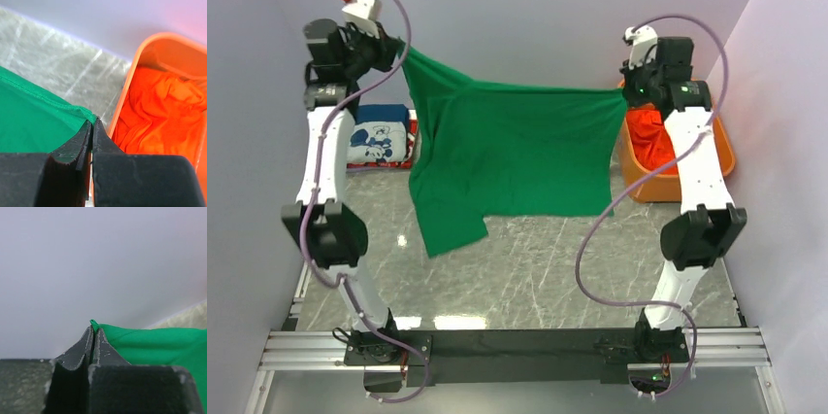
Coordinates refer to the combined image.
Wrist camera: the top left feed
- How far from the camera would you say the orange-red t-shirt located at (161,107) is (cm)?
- 44 centimetres
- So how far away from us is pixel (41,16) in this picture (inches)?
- 18 inches
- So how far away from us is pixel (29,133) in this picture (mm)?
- 395 millimetres
